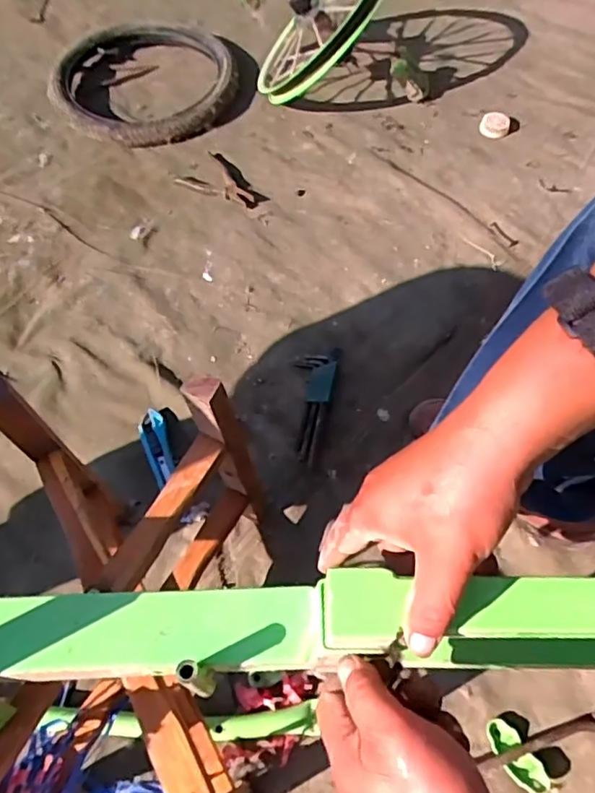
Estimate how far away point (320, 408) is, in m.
0.787
